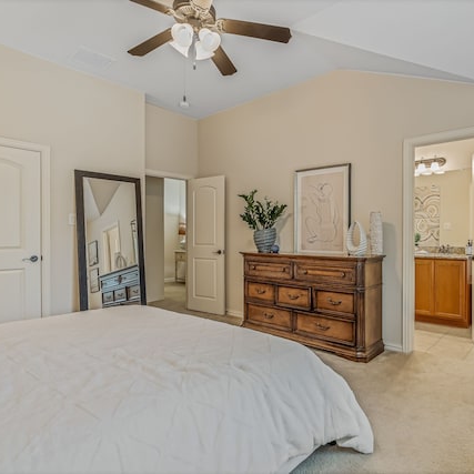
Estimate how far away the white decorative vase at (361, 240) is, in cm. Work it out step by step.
Edges: (355, 221), (357, 255)
Physical span ≈ 35.0 cm
Span in pixels = √((357 − 355)² + (255 − 221)²) = 34 px
Focal length ≈ 350 px
Distance = focal length × physical span ÷ span in pixels = 350 × 35.0 ÷ 34 = 360.3 cm
